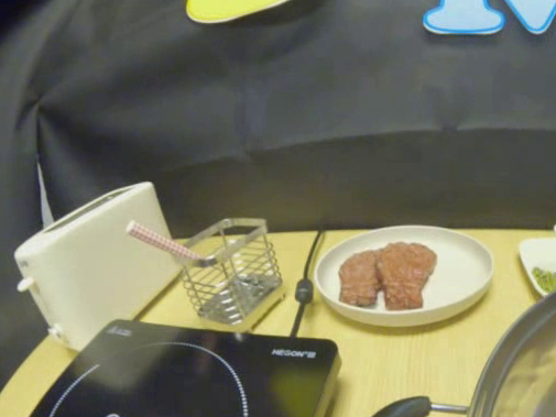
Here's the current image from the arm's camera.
Pixel (328, 58) has a depth from the camera of 522mm.
Going straight from pixel (164, 74) to pixel (328, 58) covers 324mm.
Pixel (164, 74) appears at a camera distance of 631mm.
A string stretched from pixel (237, 122) to pixel (182, 129) would measure 121mm.
The actual distance between pixel (428, 294) and pixel (266, 54) is close to 498mm.
The range from the camera to pixel (428, 294) is 355mm.
Judging by eye, pixel (237, 122) is 615mm from the camera.
The distance between the camera and pixel (242, 145) comes out to 625mm.
